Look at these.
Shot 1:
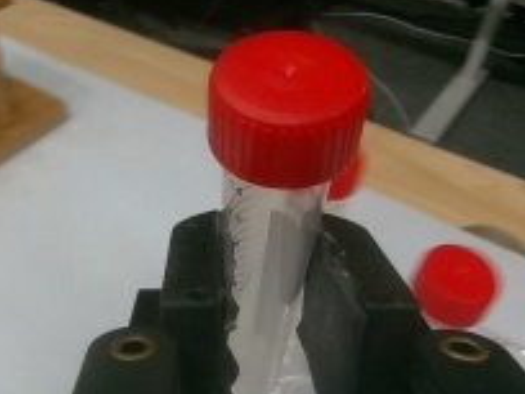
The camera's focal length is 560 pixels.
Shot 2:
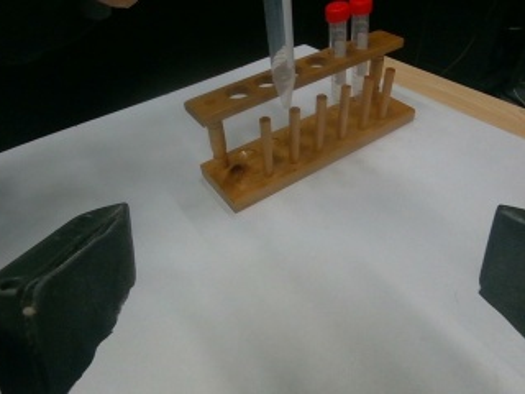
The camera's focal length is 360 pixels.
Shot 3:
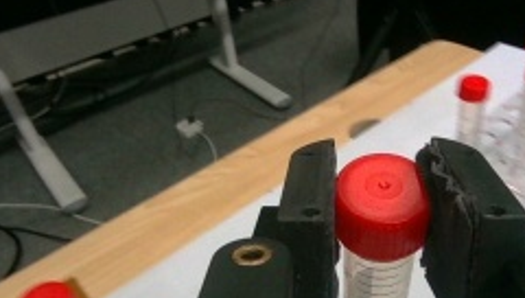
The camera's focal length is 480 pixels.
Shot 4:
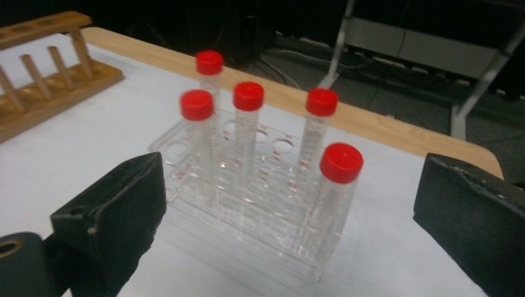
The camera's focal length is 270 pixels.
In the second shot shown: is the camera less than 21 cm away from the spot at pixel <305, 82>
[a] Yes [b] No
b
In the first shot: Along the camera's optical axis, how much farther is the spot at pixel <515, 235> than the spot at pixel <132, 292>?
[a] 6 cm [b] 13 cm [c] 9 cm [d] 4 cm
c
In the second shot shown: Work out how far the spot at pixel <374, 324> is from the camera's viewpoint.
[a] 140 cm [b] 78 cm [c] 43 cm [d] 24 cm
d
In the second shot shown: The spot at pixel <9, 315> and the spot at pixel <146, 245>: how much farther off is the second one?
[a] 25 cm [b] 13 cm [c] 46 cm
a
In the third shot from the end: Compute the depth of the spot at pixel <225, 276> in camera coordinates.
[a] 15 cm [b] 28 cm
b
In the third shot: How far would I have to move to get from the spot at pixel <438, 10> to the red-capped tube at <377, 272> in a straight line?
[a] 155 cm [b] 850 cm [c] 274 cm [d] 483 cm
a
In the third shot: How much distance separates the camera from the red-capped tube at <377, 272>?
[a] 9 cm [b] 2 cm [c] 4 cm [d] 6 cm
a
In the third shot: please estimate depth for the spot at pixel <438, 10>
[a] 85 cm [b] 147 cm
b
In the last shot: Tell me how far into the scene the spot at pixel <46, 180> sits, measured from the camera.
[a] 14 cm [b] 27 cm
b
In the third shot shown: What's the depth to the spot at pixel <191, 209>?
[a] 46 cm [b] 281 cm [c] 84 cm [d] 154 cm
a
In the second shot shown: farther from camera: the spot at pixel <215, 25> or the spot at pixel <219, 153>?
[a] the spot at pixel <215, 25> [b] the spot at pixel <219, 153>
a
